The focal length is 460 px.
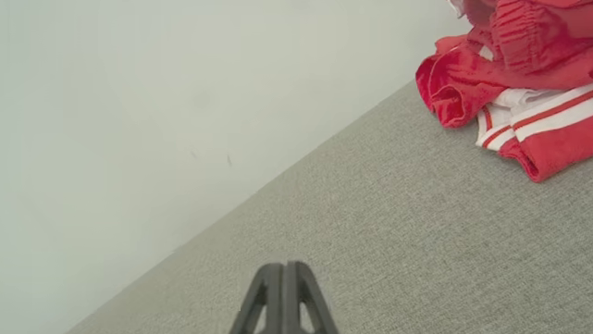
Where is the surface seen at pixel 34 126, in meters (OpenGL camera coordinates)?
(-0.347, 0.053, -0.623)

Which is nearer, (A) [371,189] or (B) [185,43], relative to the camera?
(A) [371,189]

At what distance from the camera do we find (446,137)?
322 millimetres

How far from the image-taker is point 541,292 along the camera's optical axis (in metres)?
0.189

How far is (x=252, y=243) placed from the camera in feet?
1.249

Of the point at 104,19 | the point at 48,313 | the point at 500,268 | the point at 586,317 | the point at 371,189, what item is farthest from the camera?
the point at 48,313

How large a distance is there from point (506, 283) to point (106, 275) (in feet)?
2.143

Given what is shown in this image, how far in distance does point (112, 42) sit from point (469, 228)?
19.89 inches

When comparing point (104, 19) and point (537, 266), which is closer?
point (537, 266)

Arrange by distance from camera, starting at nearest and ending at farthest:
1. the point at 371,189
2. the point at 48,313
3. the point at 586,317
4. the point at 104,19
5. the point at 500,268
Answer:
the point at 586,317
the point at 500,268
the point at 371,189
the point at 104,19
the point at 48,313

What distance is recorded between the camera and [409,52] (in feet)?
2.001

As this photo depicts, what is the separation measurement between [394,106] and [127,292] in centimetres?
33.8

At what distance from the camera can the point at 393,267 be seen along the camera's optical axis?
0.252 meters

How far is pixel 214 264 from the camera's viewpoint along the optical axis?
39.6 centimetres

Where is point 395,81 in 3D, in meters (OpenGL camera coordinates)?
(0.126, 0.107, -0.622)

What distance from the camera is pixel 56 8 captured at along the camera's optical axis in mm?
578

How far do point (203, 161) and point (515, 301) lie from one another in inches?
20.20

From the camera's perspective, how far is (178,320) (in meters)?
0.351

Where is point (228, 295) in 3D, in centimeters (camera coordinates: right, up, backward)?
(-5.3, -9.6, -33.3)

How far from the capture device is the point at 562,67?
24.6 cm

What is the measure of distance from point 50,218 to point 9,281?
14.7 cm

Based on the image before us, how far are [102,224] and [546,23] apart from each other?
2.035ft

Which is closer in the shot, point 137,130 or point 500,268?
point 500,268
